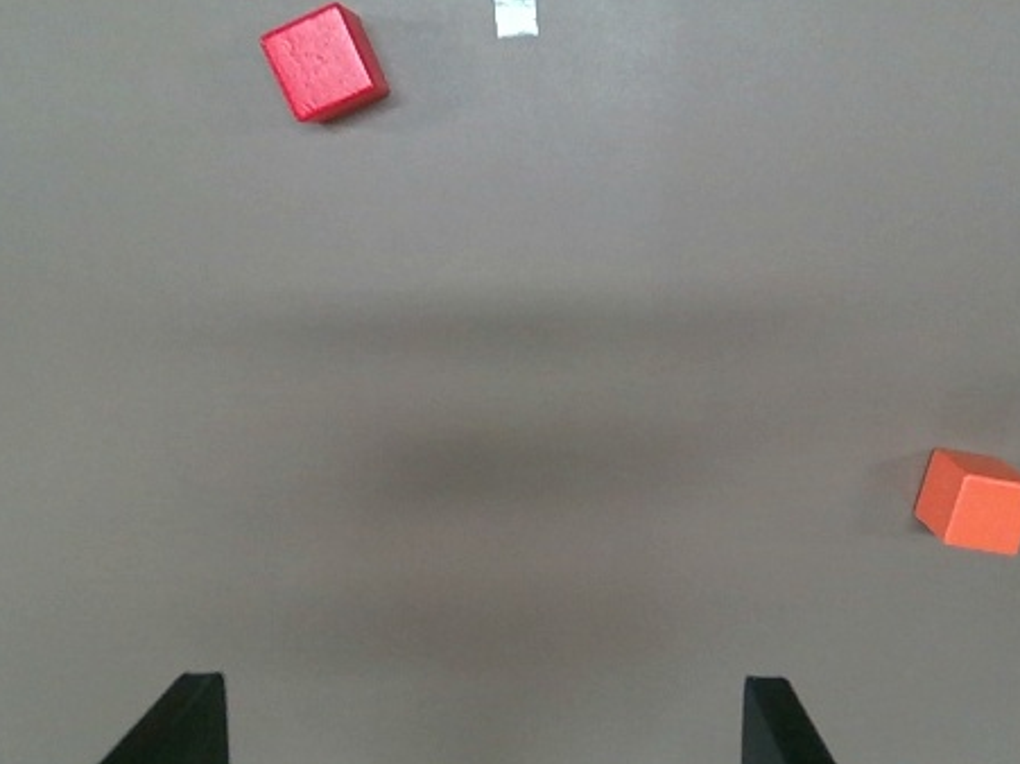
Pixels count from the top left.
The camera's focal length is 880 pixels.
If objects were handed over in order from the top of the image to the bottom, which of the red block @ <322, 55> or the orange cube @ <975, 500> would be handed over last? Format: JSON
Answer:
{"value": "the orange cube"}
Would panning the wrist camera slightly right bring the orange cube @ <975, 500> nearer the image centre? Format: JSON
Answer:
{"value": "yes"}
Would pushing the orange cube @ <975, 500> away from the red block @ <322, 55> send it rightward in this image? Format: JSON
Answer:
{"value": "yes"}
